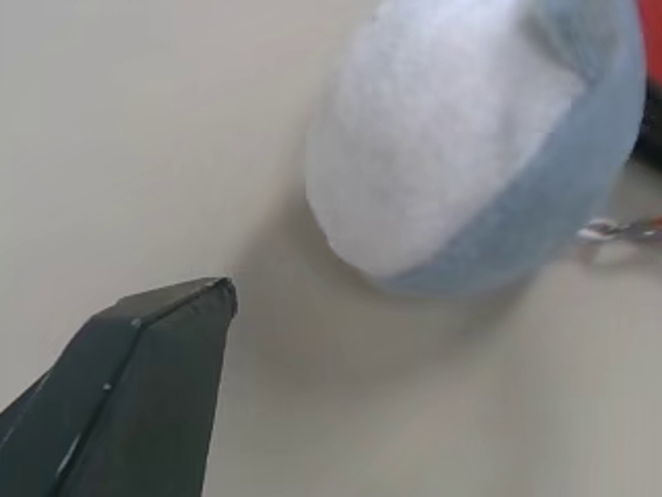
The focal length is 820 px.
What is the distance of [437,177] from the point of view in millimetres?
157

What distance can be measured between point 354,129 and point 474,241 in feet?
0.110

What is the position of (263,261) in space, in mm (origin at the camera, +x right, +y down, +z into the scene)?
(-17, 4, 222)

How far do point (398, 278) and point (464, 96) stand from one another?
4.0 cm

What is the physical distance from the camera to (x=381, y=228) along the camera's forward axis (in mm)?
167

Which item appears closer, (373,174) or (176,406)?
(176,406)

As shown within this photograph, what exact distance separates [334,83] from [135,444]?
0.118 metres

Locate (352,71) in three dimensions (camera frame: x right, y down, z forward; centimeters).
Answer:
(0.5, -3.7, 17.1)

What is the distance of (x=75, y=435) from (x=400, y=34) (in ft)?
0.387

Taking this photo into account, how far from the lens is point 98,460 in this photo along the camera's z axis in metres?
0.067

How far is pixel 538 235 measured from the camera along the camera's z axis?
0.163 m

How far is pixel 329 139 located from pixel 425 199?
0.090 ft

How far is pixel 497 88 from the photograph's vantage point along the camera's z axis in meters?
0.152

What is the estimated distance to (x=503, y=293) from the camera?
0.655ft

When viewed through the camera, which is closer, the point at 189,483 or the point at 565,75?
the point at 189,483

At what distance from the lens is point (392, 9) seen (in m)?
0.171

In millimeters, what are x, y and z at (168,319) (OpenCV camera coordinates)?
(-16, 7, 83)

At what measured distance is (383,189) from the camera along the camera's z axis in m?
0.164

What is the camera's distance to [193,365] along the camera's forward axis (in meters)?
0.089
